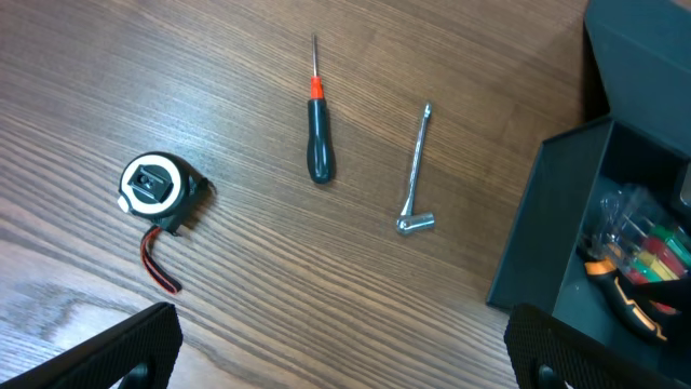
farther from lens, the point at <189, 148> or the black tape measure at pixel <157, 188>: The point at <189, 148>
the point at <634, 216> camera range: 34 centimetres
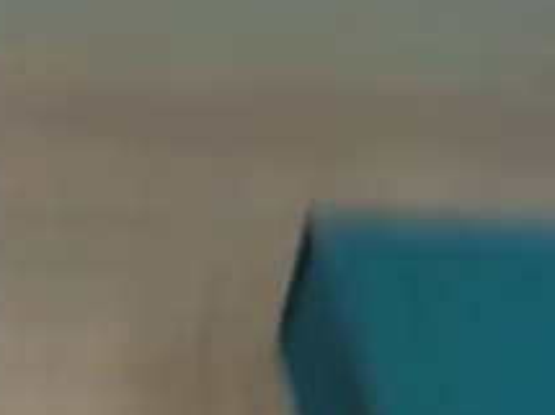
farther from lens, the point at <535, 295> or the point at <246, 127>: The point at <246, 127>
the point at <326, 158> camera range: 58 centimetres
